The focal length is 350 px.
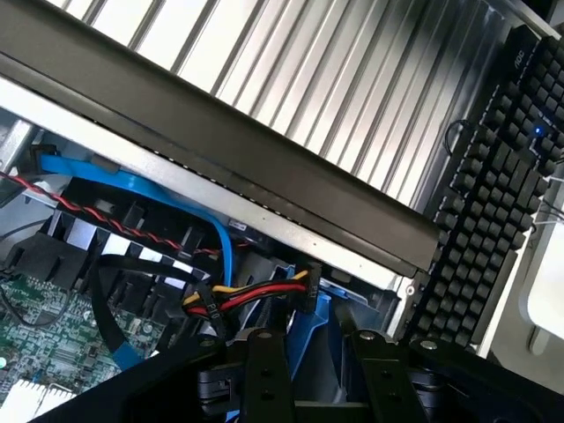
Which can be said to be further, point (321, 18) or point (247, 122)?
point (321, 18)

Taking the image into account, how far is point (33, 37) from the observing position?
0.133 m

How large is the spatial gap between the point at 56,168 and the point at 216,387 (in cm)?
12.4

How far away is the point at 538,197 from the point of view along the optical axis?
0.409 meters

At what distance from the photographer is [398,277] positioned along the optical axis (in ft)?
0.603

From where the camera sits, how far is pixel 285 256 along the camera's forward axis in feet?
0.626

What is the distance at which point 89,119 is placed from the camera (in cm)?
14.1

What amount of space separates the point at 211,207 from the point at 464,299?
12.82 inches

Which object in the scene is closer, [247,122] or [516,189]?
[247,122]

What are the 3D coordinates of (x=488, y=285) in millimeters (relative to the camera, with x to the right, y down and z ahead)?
(229, 77, 380)

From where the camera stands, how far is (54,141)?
0.539 ft

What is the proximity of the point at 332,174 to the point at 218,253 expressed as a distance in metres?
0.092

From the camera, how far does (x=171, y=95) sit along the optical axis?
0.489 feet

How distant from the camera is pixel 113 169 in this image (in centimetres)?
14.9

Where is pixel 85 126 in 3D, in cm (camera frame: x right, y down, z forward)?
(-8.0, -3.6, 14.0)

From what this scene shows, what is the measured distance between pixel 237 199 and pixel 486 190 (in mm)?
314

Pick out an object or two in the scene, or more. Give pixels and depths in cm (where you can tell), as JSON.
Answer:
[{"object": "flat blue cable", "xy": [133, 189]}, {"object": "keyboard", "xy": [493, 203], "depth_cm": 37.5}, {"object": "disk", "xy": [323, 327]}]

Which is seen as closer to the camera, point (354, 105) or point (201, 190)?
point (201, 190)
